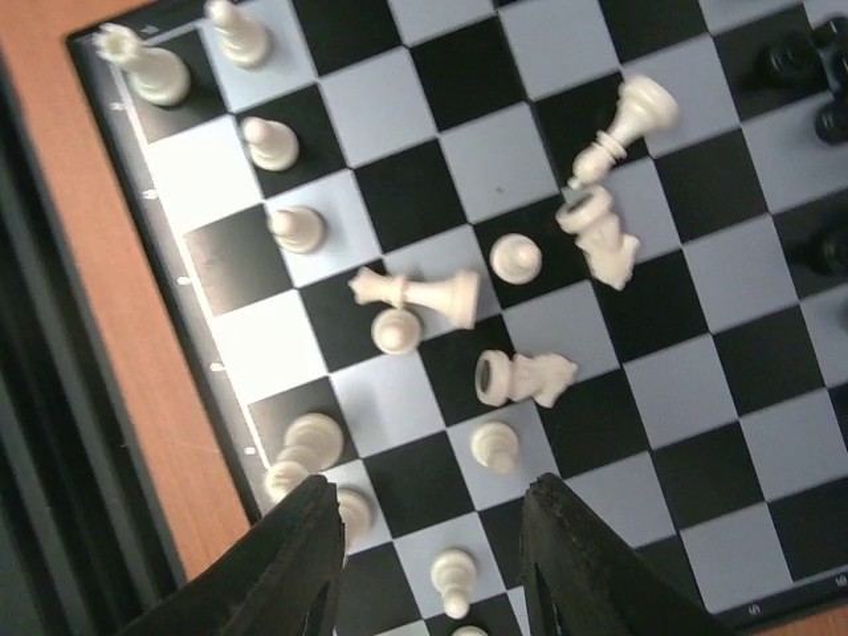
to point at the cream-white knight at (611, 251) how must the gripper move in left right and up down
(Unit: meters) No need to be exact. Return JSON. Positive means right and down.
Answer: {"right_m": 0.06, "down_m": -0.02}
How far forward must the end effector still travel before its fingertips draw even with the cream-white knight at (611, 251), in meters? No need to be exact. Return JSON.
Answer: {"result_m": 0.09}
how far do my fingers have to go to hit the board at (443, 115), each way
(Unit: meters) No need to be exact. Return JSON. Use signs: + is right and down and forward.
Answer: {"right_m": 0.00, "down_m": -0.06, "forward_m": 0.11}
